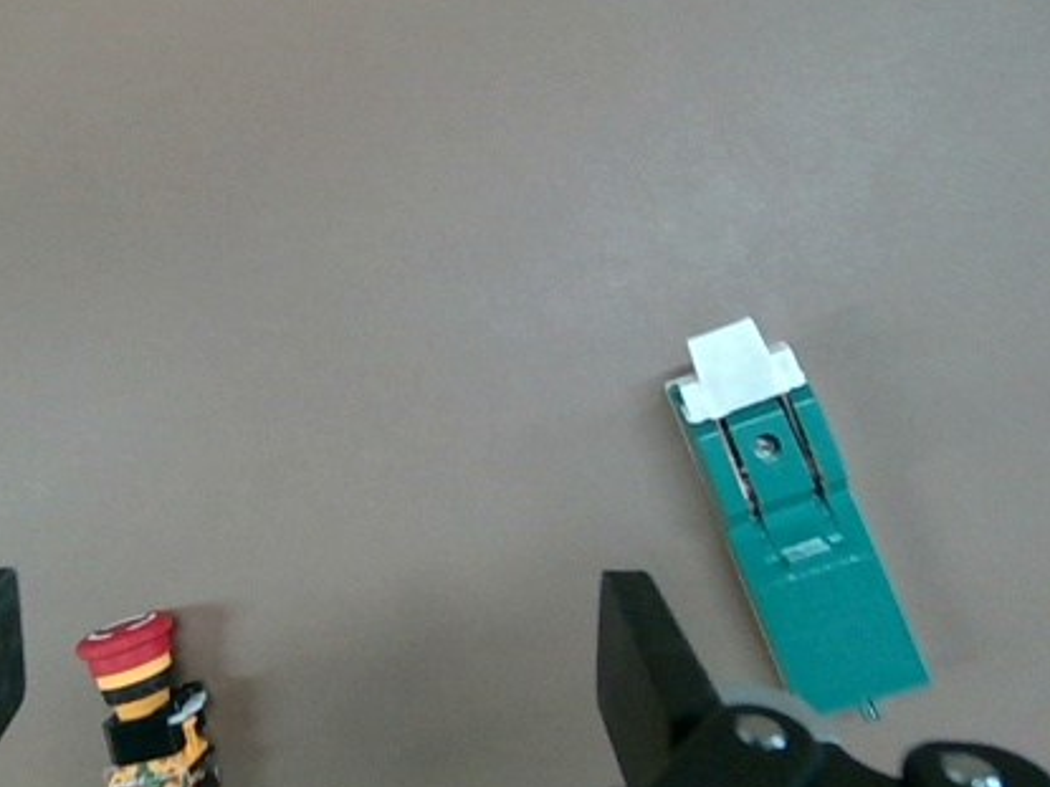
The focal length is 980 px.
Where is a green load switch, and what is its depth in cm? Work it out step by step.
Pixel: (752, 421)
Edge pixels: (732, 548), (854, 498)
Size in the image = sqrt((854 - 732)**2 + (548 - 498)**2) = 132 px
Actual size ~ 4.3 cm
Depth = focal length * actual size / size in the image = 980 * 4.3 / 132 = 31.9 cm
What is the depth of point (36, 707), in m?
0.416
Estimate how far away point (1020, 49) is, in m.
0.357
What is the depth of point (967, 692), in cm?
33.7
